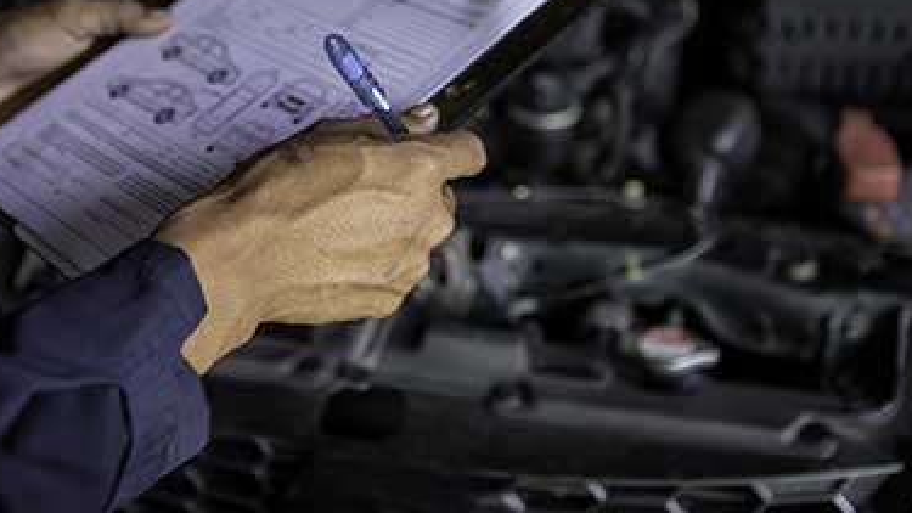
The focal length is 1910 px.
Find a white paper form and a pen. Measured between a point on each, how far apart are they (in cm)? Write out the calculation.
White paper form: at (244, 74), depth ≈ 109.9 cm
Pen: at (363, 83), depth ≈ 100.6 cm
Gap across the image ≈ 7.0 cm
Depth gap = 109.9 - 100.6 = 9.3 cm
Total distance = √(gap across the image² + depth gap²) = √(7.0² + 9.3²) = 11.6 cm
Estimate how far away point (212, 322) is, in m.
0.942
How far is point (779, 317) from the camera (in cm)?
117.6
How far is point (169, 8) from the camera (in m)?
1.168
